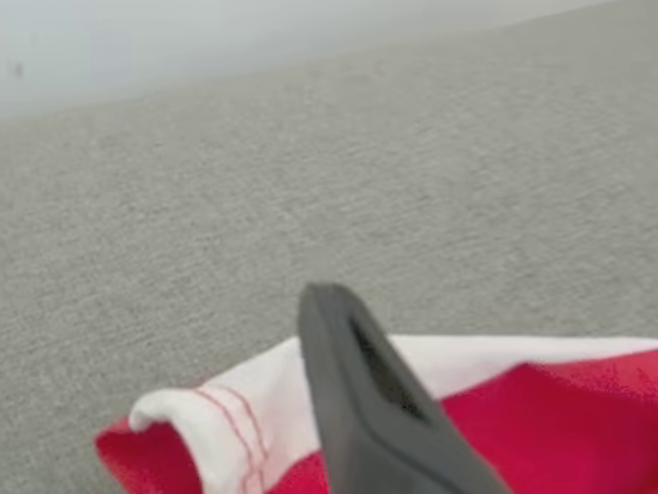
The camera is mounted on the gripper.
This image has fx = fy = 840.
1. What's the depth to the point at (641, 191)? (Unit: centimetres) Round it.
I'd estimate 34 centimetres.
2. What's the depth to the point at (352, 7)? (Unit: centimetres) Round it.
I'd estimate 64 centimetres.
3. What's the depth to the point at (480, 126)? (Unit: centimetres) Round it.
I'd estimate 36 centimetres.
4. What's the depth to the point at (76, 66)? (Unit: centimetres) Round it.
I'd estimate 52 centimetres.
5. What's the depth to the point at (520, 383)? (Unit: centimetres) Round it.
I'd estimate 18 centimetres.
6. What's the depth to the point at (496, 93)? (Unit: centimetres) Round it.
I'd estimate 39 centimetres.
